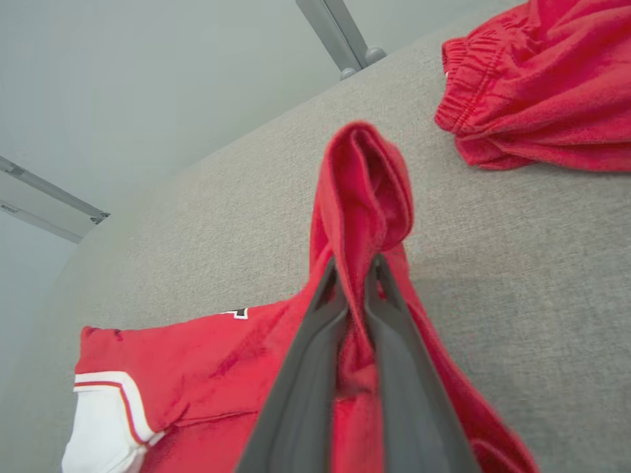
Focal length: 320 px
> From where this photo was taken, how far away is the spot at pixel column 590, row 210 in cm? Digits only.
14.2
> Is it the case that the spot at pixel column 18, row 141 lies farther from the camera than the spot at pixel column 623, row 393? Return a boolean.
True
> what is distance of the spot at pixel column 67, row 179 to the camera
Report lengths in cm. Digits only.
99.4
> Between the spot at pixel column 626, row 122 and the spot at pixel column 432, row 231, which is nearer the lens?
spot at pixel column 626, row 122
